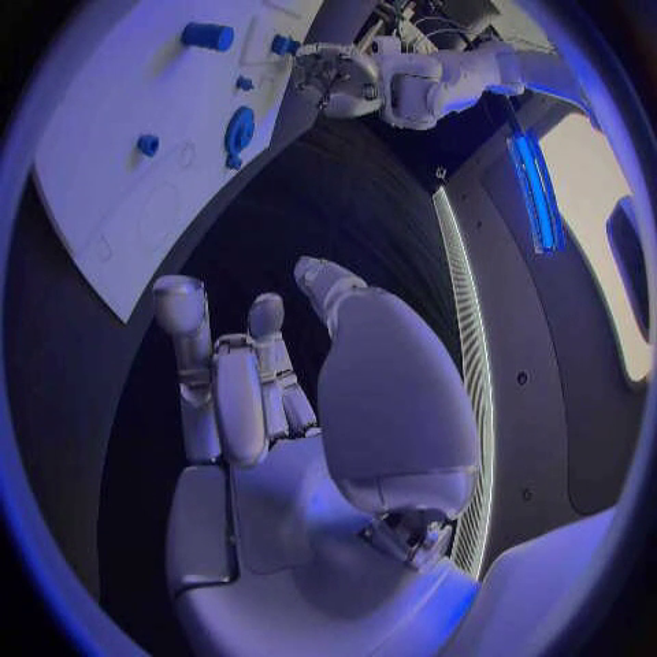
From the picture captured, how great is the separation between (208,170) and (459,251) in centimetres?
294.3

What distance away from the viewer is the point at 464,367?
5.511 ft

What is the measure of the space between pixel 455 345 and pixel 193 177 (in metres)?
2.289

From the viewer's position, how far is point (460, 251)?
210.8cm

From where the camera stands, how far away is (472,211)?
76.79 inches

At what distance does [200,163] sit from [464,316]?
252.5 cm

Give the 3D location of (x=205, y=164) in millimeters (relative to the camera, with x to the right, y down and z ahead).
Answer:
(-154, -172, 176)

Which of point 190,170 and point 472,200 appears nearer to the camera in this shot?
point 190,170

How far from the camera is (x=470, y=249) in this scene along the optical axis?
1949 millimetres

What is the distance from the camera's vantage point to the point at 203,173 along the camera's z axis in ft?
0.591

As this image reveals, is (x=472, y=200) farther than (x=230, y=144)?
Yes

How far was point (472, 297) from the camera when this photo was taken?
1794 mm

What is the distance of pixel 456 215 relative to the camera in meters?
2.254

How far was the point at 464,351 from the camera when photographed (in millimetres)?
1742

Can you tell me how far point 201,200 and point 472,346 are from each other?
7.727ft

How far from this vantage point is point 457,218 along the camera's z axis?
2222 mm

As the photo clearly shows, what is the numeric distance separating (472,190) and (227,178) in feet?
10.927

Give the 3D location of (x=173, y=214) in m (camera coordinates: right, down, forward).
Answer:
(-0.184, -0.112, 0.164)

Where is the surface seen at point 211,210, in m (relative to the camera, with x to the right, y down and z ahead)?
(-0.206, -0.174, 0.275)

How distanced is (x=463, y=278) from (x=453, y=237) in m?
0.645
